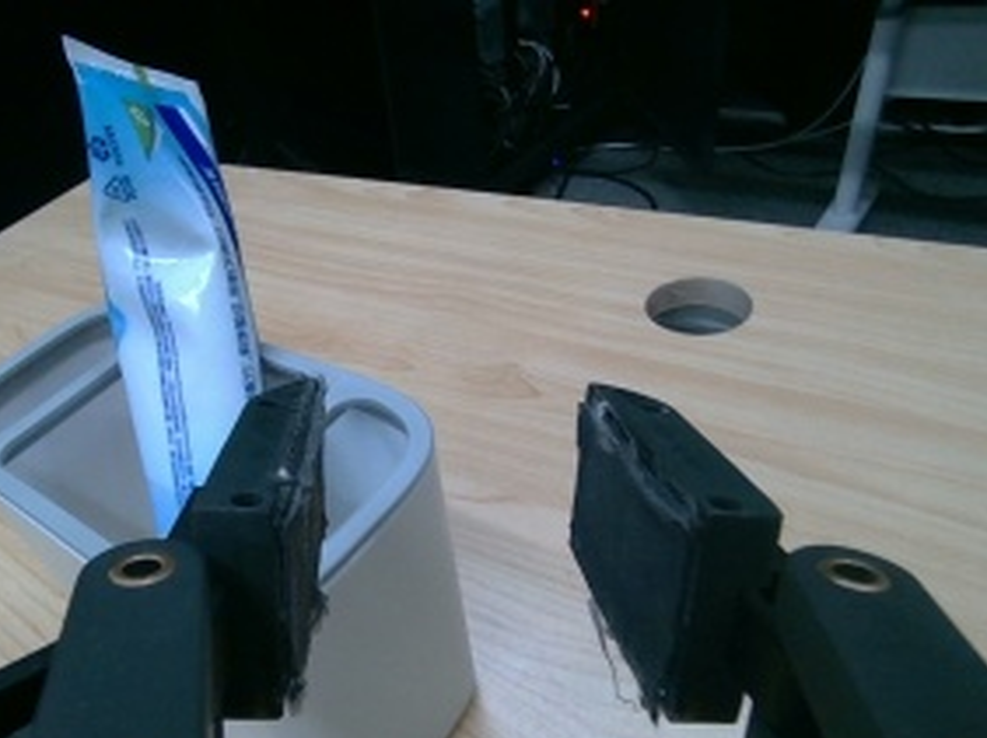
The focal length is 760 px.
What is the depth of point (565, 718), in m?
0.237
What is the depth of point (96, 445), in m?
0.231
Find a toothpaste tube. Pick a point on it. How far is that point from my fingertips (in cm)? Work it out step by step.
Where the fingertips would meet: at (450, 463), depth ≈ 11.2 cm
Toothpaste tube: at (162, 215), depth ≈ 19.5 cm
Ahead = object depth − fingertip depth = 19.5 − 11.2 = 8.3 cm
Right of the fingertips ≈ -6.7 cm
Down from the fingertips ≈ -5.9 cm
Total distance = √(ahead² + right² + down²) = √(8.3² + (-6.7)² + (-5.9)²) = 12.2 cm
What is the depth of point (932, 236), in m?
1.416
